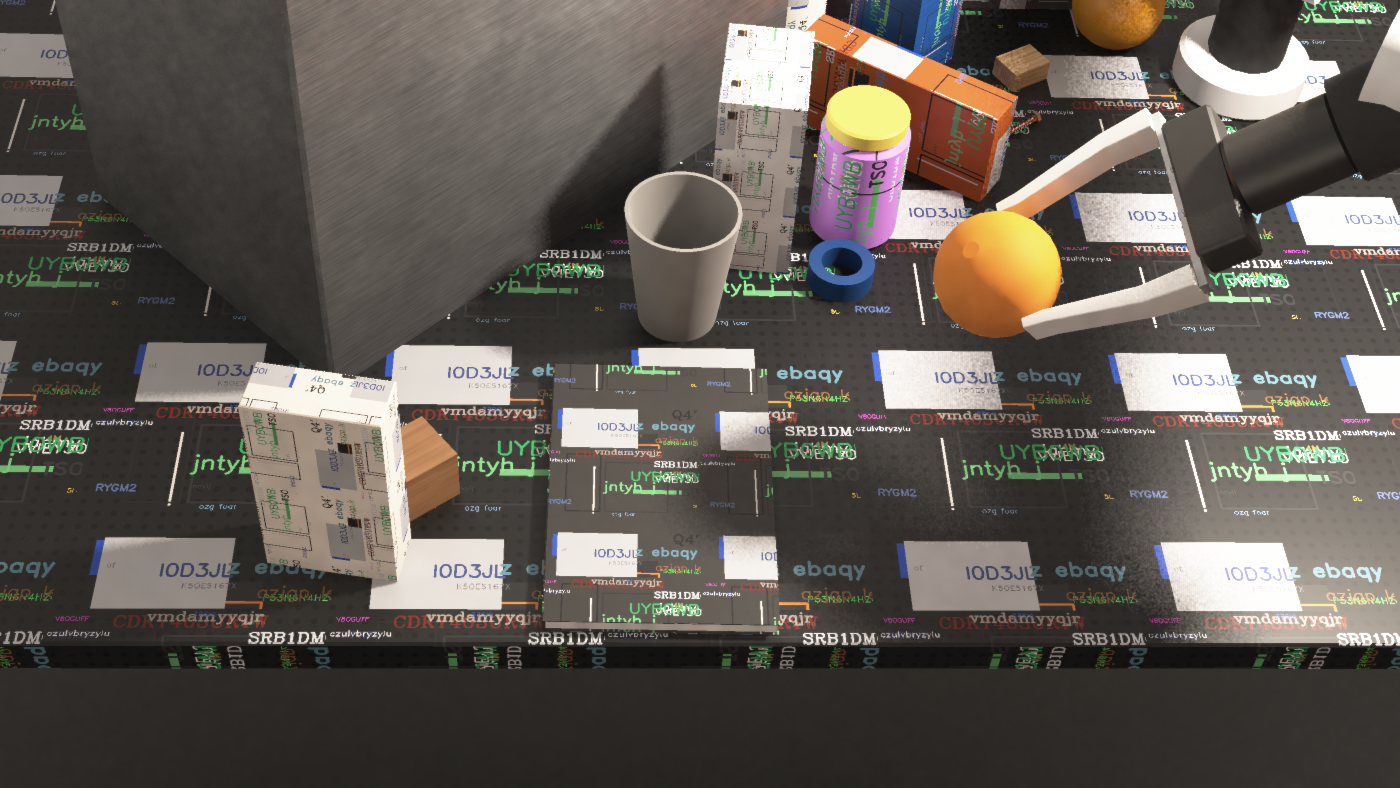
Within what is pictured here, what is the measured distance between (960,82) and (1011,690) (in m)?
0.858

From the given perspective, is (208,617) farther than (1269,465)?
No

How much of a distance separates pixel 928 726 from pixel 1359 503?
0.818m

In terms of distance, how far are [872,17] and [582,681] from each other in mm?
850

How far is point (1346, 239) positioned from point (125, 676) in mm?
1350

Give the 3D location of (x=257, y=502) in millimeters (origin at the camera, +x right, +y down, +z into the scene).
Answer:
(-288, 71, 1245)

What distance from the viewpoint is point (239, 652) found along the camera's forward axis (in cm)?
125.7

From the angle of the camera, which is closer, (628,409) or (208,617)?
(208,617)

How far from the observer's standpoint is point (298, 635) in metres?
1.257

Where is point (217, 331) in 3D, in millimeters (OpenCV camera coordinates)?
(-362, -47, 1435)

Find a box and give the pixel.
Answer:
[327,470]

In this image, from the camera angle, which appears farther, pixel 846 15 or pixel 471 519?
pixel 846 15

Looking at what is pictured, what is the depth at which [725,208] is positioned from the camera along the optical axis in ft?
4.658

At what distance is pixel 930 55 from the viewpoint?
1667mm

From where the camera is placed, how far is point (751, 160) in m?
1.424

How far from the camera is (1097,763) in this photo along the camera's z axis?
209.4 cm

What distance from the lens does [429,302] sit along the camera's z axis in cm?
143.1

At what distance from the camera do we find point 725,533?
1317 mm
